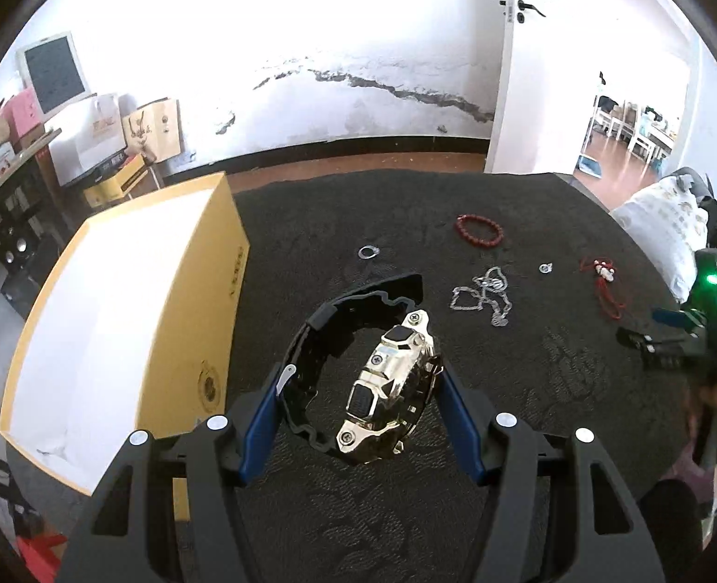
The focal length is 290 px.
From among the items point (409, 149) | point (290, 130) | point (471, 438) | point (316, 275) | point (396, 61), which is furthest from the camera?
point (409, 149)

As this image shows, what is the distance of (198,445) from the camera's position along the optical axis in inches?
2.41

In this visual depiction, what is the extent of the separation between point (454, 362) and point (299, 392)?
171 mm

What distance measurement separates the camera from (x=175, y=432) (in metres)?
0.130

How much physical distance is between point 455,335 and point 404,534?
0.180 m

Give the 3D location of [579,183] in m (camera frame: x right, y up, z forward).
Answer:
(1.536, 0.751, 1.428)

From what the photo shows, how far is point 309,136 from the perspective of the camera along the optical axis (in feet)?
4.574

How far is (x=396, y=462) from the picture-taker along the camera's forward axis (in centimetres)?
18.4

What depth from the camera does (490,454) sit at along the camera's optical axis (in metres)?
0.064

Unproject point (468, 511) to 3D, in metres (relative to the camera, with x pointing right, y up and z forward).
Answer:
(0.082, -0.163, 0.153)

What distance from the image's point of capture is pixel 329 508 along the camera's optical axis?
0.162 metres

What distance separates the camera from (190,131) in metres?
1.206

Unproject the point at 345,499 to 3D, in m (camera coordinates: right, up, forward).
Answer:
(-0.010, -0.151, 0.166)

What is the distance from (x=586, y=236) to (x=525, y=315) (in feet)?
0.812

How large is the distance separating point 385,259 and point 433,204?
13.9 cm

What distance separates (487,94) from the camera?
1261 millimetres

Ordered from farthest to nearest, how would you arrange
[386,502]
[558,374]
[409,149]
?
[409,149]
[558,374]
[386,502]

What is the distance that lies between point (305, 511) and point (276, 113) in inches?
63.39

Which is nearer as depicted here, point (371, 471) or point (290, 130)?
point (371, 471)

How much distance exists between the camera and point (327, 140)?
1.428 m

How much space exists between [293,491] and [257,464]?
0.460 ft

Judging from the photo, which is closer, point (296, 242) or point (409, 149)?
point (296, 242)

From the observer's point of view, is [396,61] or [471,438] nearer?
[471,438]
